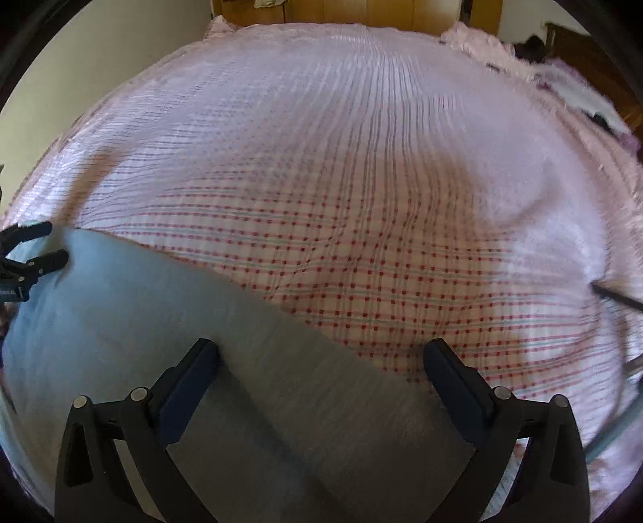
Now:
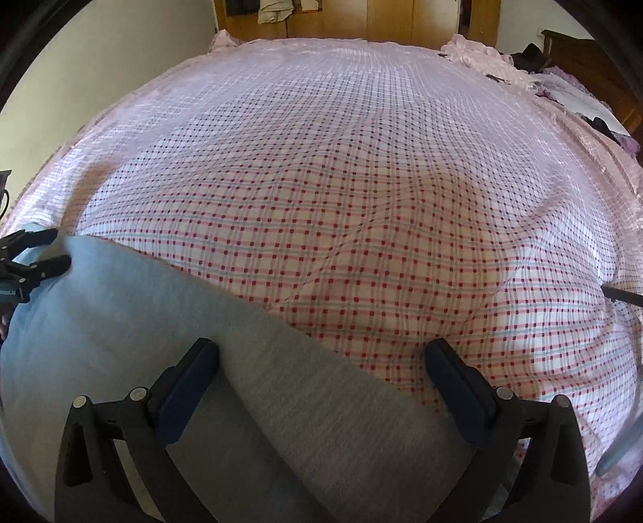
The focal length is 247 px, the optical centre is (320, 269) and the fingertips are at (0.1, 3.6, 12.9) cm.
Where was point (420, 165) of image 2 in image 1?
[417, 159]
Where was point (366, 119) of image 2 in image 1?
[365, 112]
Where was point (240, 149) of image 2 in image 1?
[243, 145]
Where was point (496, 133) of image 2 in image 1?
[493, 127]
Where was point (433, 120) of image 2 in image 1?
[431, 112]
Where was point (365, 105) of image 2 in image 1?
[365, 98]
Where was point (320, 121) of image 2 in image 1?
[321, 116]
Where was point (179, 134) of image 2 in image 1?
[181, 130]
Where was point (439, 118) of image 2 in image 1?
[437, 110]
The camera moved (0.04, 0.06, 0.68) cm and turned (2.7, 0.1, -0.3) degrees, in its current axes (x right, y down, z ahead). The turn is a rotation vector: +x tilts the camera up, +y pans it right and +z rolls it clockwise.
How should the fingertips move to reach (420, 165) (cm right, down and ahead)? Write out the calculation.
In image 1: (417, 159)
Lens distortion: too large to triangulate
Depth ≈ 13.5 cm
Right of the camera ≈ 6.2 cm
Down from the camera ≈ -6.4 cm
From the fingertips = (right, down, depth) − fingertips = (6.2, -6.4, 13.5) − (0.1, 3.6, 12.9) = (6.1, -10.0, 0.6) cm
If I closed now, would that point be between the fingertips? no
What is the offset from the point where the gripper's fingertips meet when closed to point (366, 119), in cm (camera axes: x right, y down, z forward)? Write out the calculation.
In image 1: (365, 112)
Lens distortion: too large to triangulate
Depth ≈ 17.2 cm
Right of the camera ≈ 3.7 cm
Down from the camera ≈ -12.2 cm
From the fingertips = (right, down, depth) − fingertips = (3.7, -12.2, 17.2) − (0.1, 3.6, 12.9) = (3.6, -15.8, 4.3) cm
If I closed now, would that point be between the fingertips? no
